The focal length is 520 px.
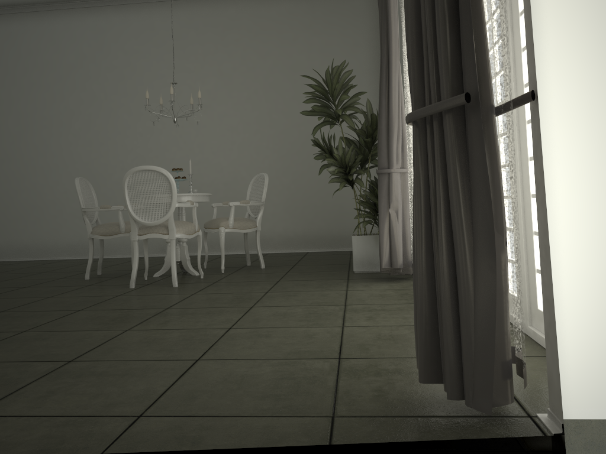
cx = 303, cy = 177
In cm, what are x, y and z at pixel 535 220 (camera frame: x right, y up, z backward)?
(106, -19, -237)

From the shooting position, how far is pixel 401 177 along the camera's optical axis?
4438mm

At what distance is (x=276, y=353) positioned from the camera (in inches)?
91.5

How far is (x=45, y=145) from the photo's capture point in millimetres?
8108

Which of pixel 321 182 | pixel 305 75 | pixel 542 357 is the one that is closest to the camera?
pixel 542 357

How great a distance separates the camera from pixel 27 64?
8213mm

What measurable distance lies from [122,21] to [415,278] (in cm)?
761

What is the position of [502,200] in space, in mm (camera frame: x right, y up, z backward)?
(615, -69, -1608)

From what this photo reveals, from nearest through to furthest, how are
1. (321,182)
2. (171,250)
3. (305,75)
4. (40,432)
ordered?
(40,432), (171,250), (305,75), (321,182)

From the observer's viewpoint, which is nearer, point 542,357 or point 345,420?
point 345,420

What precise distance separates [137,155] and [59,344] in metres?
5.58

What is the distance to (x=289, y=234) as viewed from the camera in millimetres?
7651

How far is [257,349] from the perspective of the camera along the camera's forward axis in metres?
2.41

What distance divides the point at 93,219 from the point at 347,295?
3.23m

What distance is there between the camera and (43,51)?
8.20m

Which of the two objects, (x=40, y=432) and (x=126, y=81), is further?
(x=126, y=81)

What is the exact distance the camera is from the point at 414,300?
68.4 inches

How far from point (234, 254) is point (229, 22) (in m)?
3.49

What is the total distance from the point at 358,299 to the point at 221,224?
88.6 inches

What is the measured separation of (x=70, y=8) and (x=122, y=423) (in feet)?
26.3

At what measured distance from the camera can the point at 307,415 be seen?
1.62m

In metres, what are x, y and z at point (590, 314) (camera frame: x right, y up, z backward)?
(0.84, -0.40, -1.53)

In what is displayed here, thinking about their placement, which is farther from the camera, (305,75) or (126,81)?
(126,81)
